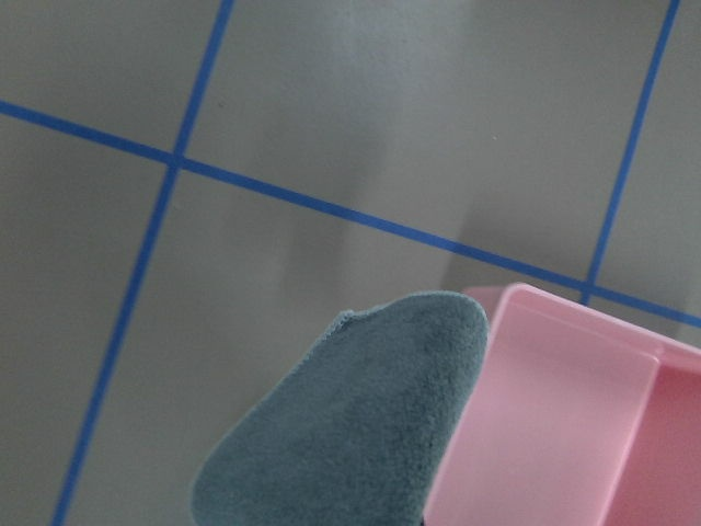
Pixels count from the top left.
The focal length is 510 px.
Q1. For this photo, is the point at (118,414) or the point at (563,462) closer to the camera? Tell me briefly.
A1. The point at (118,414), by the look of it.

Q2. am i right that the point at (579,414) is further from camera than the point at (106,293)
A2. yes

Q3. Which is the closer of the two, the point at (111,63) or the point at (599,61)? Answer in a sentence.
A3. The point at (111,63) is nearer the lens.

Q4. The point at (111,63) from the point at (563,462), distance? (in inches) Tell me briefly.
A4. Approximately 21.7 in.

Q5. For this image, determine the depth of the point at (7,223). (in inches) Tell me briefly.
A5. About 16.2 in.

